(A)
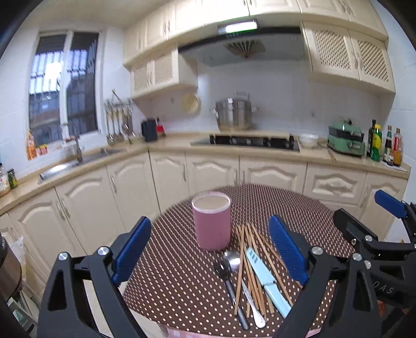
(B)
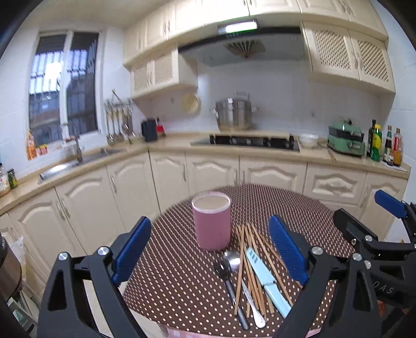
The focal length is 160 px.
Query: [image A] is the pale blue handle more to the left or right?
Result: Right
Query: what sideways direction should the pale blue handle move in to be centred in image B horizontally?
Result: Left
